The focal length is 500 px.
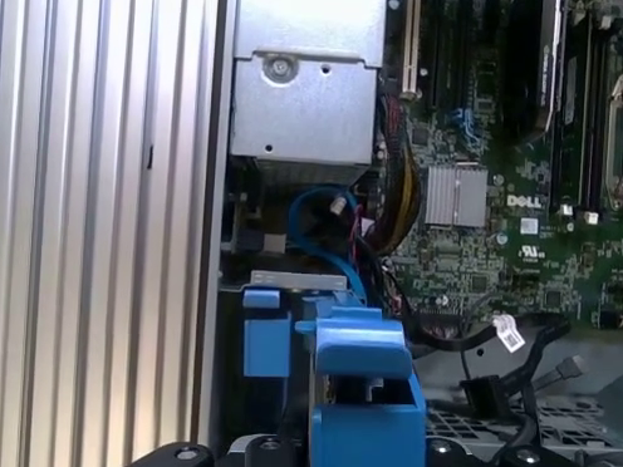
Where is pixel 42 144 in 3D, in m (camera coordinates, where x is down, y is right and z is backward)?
(-0.069, -0.209, -0.383)

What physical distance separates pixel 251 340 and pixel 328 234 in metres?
0.094

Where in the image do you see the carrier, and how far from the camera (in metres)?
(364, 434), 0.099 metres

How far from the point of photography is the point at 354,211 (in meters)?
0.279

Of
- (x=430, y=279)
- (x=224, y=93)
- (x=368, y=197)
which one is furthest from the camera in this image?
(x=430, y=279)

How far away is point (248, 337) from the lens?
0.736 ft

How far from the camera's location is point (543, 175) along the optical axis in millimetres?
374

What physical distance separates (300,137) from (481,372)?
0.838ft

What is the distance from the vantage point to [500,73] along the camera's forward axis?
37.4 cm

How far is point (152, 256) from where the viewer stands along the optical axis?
1.264 ft

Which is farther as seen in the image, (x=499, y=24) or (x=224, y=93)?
(x=499, y=24)

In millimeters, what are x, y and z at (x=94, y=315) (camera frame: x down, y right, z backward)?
(64, -169, -380)

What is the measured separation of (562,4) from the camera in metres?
0.309

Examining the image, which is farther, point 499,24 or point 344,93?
point 499,24

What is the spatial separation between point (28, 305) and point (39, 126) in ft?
0.458

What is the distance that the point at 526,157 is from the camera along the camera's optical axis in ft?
1.228

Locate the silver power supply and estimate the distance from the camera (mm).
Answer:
(308, 92), 222 mm

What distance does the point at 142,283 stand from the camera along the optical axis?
0.384 metres

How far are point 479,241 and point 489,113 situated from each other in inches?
3.74
